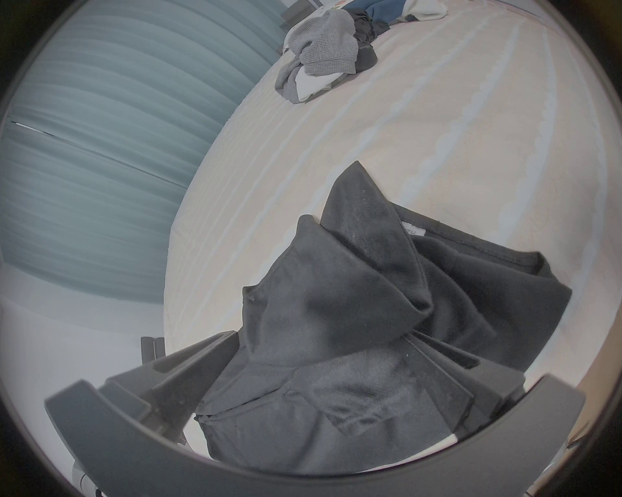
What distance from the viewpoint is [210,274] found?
0.327 m

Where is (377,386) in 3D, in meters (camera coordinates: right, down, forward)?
(0.046, 0.094, 0.090)

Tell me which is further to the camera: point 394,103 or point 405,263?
point 394,103

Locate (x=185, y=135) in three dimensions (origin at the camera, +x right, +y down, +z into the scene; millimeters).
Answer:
(-924, -838, 902)

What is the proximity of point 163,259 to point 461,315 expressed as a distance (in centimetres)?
210.8

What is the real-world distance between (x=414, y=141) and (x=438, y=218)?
0.082 metres

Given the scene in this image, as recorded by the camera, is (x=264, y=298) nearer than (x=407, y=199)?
No

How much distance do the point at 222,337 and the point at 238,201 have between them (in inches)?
11.65

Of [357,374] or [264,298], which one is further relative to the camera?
[264,298]

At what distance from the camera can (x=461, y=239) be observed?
0.093 m

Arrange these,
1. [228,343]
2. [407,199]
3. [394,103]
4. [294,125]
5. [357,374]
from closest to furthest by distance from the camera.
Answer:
1. [228,343]
2. [357,374]
3. [407,199]
4. [394,103]
5. [294,125]

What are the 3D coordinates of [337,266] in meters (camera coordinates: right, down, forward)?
(0.020, 0.013, 0.123)

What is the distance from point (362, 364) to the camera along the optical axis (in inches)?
4.03

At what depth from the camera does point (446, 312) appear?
0.082 meters

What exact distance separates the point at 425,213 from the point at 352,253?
0.066 meters

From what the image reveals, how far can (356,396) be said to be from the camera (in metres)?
0.095

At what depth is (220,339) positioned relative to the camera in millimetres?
74

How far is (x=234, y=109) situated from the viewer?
96.4cm

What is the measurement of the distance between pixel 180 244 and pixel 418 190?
2.827 feet

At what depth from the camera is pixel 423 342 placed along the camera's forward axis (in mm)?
65

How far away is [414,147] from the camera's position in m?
0.126

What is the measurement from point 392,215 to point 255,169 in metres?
0.290

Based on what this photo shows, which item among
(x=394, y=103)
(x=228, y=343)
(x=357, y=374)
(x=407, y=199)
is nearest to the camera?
(x=228, y=343)
